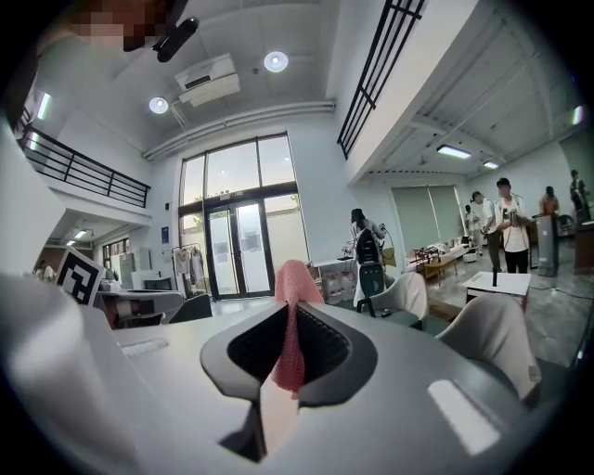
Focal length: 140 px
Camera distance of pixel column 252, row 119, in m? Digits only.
2.93
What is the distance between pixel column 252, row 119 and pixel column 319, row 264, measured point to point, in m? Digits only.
3.80
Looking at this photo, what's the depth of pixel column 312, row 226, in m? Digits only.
2.92
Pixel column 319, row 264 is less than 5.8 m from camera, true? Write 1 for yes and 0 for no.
1
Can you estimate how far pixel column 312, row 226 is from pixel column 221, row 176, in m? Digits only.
2.73
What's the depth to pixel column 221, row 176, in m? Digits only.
3.37
